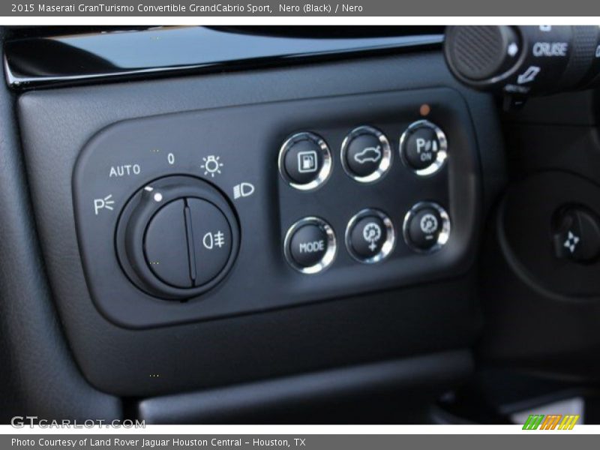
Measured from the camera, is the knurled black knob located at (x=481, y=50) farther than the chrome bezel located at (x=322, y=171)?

no

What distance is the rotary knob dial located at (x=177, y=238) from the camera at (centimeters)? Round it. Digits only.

55

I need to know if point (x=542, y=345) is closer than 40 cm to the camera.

no

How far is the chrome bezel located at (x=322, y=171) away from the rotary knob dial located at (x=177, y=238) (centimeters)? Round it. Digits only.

7

